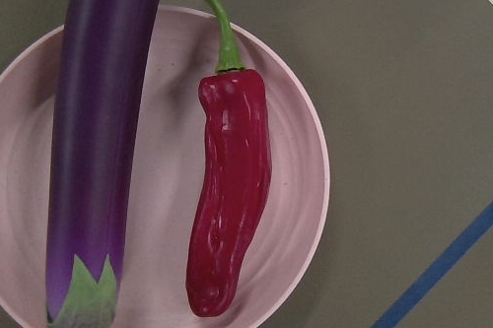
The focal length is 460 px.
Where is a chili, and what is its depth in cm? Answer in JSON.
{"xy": [231, 191], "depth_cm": 24.2}
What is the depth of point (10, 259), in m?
0.25
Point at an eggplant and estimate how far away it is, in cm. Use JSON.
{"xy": [102, 131], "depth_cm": 22.3}
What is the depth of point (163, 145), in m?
0.28
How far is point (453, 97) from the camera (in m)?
0.29
